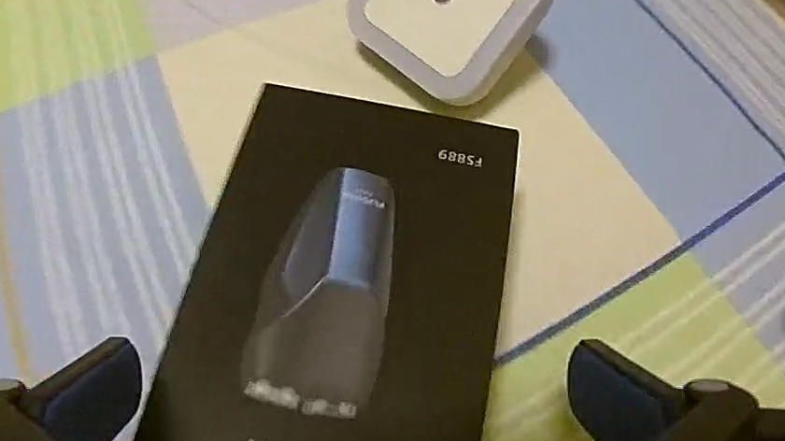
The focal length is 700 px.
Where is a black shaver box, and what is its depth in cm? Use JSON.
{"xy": [319, 391], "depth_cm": 15.5}
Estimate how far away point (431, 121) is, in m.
0.20
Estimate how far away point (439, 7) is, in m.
0.25
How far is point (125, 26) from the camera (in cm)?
28.8
